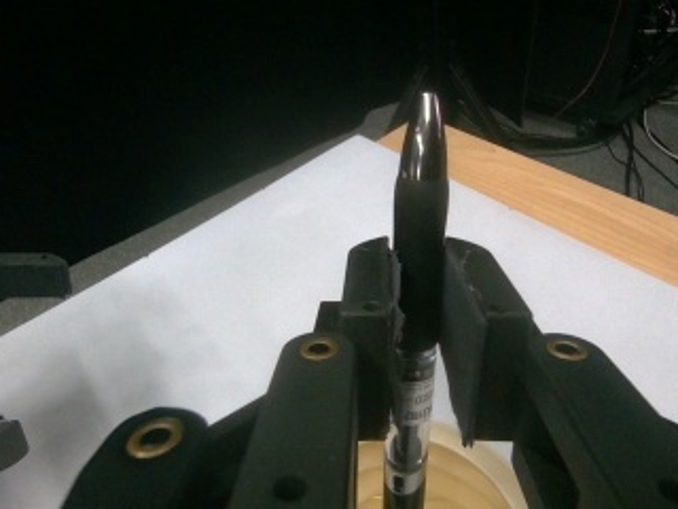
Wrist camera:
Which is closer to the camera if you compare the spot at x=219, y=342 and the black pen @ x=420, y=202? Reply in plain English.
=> Closer: the black pen @ x=420, y=202
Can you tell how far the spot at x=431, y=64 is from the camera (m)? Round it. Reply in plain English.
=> About 1.4 metres.
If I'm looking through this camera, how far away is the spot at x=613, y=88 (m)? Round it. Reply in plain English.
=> Maybe 1.3 metres.
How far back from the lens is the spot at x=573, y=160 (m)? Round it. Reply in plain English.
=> 1.4 metres from the camera.
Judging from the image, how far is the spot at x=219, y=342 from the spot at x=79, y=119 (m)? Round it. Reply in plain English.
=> About 1.1 metres apart.
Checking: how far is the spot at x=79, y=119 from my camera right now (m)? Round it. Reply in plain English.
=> Roughly 1.2 metres.
